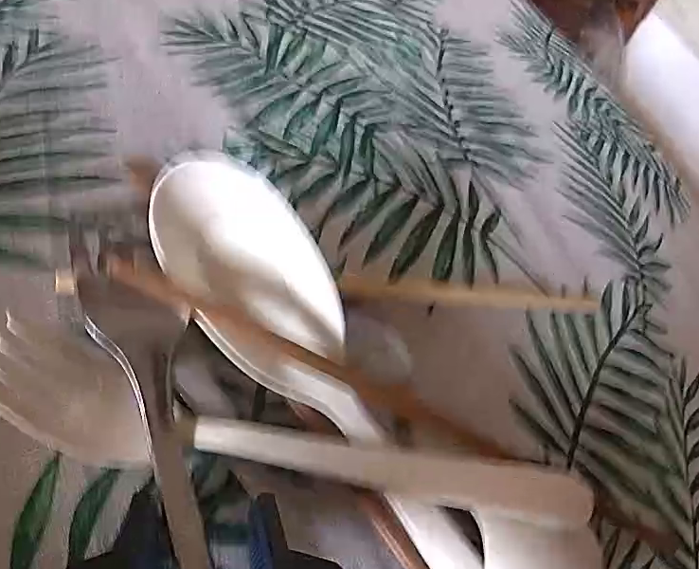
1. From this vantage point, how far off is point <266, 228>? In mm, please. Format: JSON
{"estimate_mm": 133}
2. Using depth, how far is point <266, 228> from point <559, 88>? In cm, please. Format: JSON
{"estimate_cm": 26.9}
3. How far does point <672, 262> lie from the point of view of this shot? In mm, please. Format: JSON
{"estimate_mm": 278}
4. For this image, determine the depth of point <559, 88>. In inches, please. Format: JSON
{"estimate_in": 12.9}
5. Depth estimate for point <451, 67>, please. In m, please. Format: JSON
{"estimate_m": 0.281}
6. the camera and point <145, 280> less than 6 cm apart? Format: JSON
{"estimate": false}
